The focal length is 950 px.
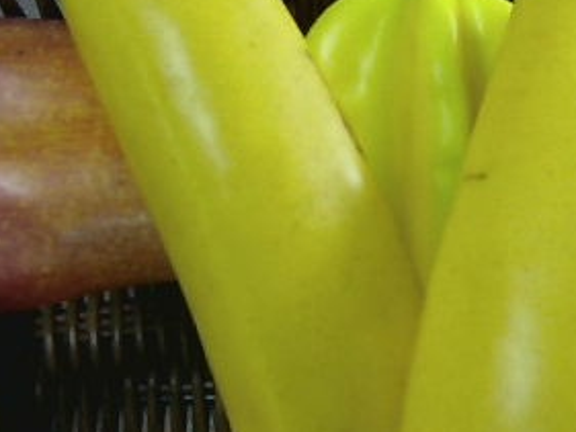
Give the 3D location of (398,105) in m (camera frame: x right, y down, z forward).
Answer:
(0.020, -0.020, 0.166)

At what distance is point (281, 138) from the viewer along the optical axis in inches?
5.99

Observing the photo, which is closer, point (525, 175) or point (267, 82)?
point (525, 175)

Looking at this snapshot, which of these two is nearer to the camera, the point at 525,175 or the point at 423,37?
the point at 525,175

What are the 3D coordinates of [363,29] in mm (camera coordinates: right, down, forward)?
(14, -35, 177)

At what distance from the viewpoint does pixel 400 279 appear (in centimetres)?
14.8

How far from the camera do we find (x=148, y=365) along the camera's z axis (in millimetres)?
257

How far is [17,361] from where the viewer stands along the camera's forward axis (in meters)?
0.259

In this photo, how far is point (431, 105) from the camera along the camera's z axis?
0.162 m

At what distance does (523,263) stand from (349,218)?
42 millimetres

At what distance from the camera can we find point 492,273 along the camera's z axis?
0.115 m

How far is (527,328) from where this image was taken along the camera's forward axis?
0.111 metres

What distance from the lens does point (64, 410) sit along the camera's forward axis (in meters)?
0.258

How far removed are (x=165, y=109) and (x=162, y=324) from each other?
0.365 ft

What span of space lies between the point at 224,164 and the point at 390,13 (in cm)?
5.0

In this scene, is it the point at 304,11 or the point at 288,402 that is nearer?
the point at 288,402

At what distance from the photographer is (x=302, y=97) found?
157mm

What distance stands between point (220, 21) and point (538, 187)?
6.6 centimetres

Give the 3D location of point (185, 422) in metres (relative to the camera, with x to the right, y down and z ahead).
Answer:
(-0.026, 0.054, 0.256)

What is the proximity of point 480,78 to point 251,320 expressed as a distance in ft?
0.195

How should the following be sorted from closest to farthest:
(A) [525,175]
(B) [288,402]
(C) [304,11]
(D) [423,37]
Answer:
(A) [525,175] < (B) [288,402] < (D) [423,37] < (C) [304,11]

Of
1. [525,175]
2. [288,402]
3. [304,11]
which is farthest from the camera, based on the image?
[304,11]

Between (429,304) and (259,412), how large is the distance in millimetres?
38
